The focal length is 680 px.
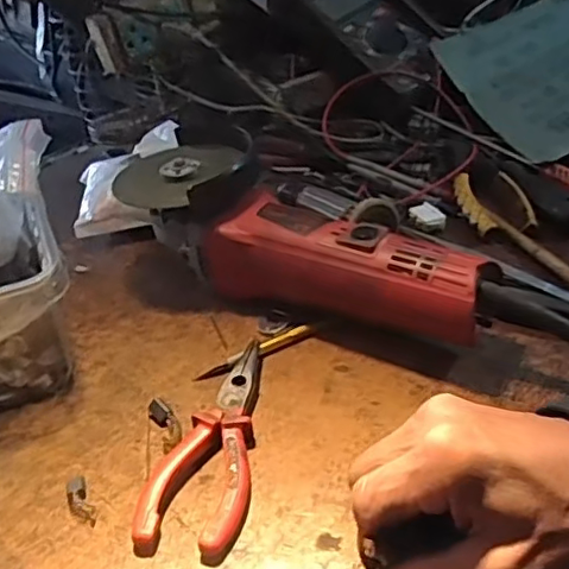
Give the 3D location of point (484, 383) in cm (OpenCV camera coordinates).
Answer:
(12.4, 6.1, 41.3)

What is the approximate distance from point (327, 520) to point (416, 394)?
0.102m

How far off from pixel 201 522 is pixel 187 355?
0.131m

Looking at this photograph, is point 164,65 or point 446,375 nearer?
point 446,375

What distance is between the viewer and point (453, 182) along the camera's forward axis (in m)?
0.582

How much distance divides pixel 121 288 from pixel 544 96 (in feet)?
1.378

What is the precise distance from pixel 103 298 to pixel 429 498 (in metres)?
0.320

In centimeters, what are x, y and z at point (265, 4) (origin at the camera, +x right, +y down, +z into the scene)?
(-1.8, -30.2, 74.8)

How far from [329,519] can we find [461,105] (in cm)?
44.3

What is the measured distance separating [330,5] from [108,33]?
224 millimetres

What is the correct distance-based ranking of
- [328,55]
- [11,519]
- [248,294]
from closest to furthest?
[11,519]
[248,294]
[328,55]

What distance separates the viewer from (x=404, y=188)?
585 millimetres

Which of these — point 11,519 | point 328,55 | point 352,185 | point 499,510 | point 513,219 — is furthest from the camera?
point 328,55

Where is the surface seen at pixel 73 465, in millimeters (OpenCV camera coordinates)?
(-118, 103, 391)

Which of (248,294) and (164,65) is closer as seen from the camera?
(248,294)

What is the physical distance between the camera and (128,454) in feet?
1.293

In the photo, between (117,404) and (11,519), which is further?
(117,404)

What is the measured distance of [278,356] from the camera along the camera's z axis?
0.449 m

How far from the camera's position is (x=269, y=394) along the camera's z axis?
0.422m

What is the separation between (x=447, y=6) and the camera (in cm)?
83.2

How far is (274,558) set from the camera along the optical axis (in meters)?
0.333

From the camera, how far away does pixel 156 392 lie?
433mm

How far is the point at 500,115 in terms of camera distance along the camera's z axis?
62.9 cm
